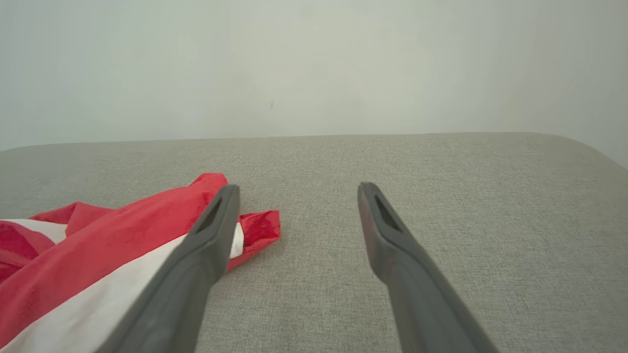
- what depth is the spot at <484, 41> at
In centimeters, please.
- Around 52.0 centimeters.
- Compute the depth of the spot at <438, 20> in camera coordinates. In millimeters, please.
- Around 510 millimeters.
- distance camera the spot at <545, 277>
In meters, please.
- Around 0.216 meters.
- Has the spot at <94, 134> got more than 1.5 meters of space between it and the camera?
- No.
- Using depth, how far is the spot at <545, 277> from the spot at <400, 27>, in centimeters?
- Around 45.5 centimeters.
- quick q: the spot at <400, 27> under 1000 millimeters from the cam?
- Yes.
